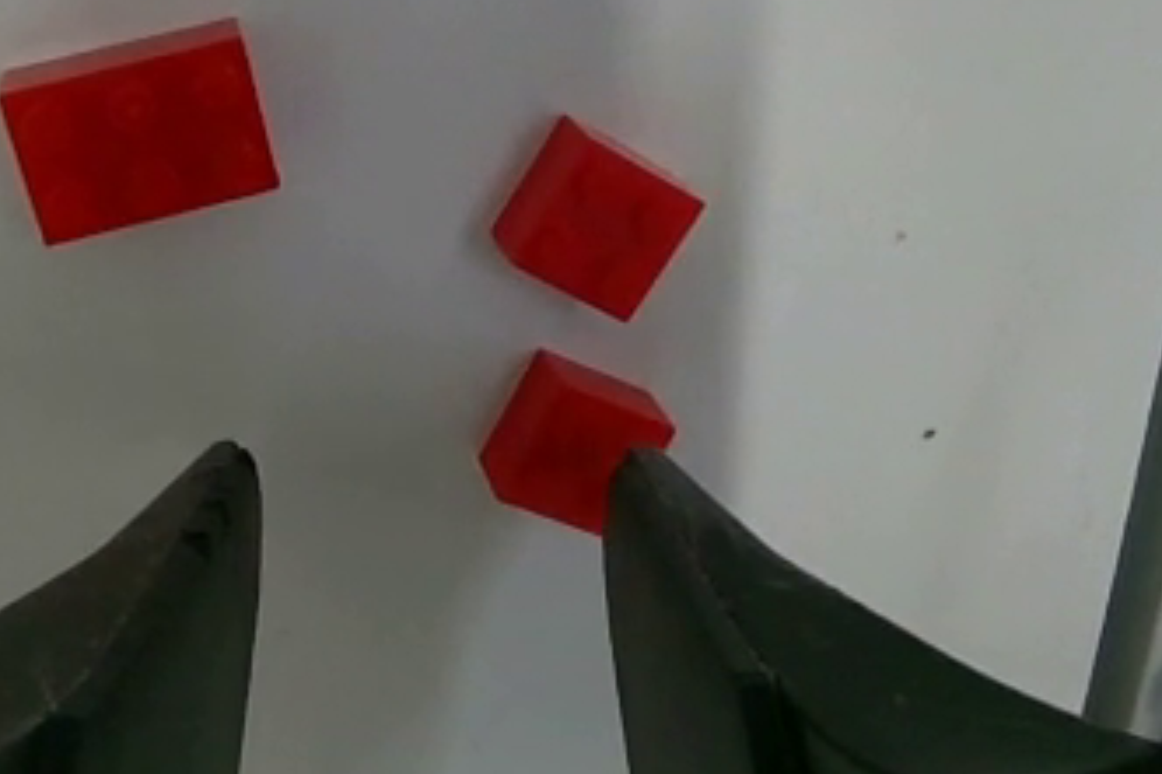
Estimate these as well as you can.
> Tell me how wide the small red lego @ [134, 131] is. Tell me briefly.
A gripper closing on the small red lego @ [134, 131] needs an opening of about 16 millimeters.
> Let me know the depth of the small red lego @ [134, 131]. Tell me briefly.
From the lens, the small red lego @ [134, 131] is about 131 millimeters away.
> The small red lego @ [134, 131] — how long is it? Tell me briefly.
In real life, the small red lego @ [134, 131] is about 23 millimeters long.
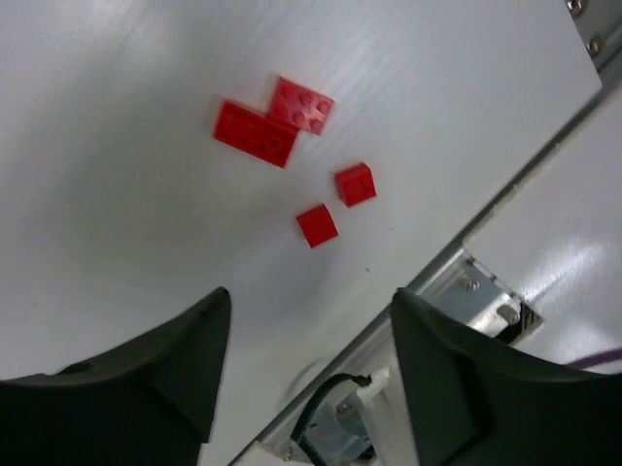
> Let me know the depth of the small red lego @ [296, 106]. Tell me briefly.
From the lens, the small red lego @ [296, 106] is about 154 millimeters away.
